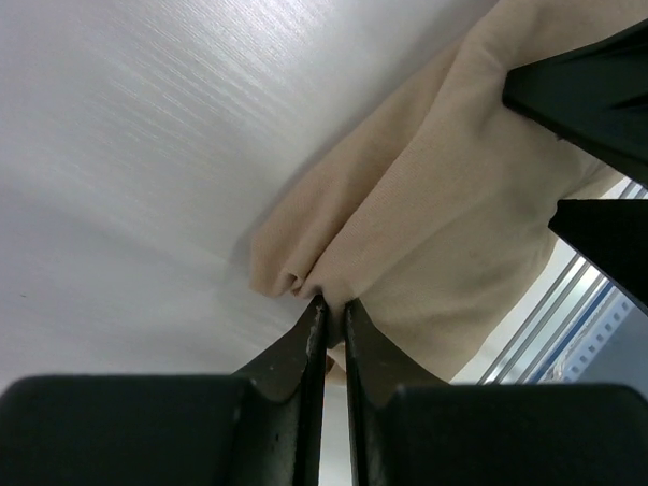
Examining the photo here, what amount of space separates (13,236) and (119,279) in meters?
0.031

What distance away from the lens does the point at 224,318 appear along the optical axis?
0.162 meters

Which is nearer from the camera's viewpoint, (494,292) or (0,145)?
(0,145)

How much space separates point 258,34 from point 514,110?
0.296 feet

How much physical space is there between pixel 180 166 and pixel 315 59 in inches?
2.18

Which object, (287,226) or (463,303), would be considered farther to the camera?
(463,303)

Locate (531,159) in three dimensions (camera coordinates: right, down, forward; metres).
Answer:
(0.082, -0.033, 0.164)

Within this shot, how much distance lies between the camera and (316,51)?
13.7 centimetres

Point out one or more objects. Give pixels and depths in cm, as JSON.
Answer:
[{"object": "tan cloth", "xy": [460, 205], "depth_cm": 15.3}]

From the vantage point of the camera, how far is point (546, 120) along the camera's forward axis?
0.129 metres

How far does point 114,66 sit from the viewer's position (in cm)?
11.3

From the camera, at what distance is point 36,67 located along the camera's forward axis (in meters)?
0.106

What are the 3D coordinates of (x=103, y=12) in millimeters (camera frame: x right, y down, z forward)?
(-56, -58, 108)

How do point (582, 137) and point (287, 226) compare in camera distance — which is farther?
point (287, 226)

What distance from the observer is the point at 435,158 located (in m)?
0.143

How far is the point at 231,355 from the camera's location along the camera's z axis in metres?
0.171

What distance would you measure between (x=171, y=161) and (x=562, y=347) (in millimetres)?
313

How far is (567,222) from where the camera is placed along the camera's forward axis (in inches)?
7.76
